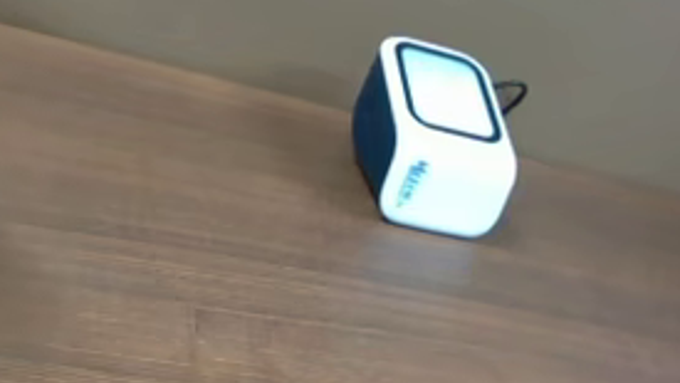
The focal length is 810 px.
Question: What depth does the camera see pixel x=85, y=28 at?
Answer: Approximately 58.5 cm

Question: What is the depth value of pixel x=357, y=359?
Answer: Approximately 40.4 cm

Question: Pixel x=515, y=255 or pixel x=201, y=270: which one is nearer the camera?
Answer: Pixel x=201, y=270

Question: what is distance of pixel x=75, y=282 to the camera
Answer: Approximately 36.7 cm

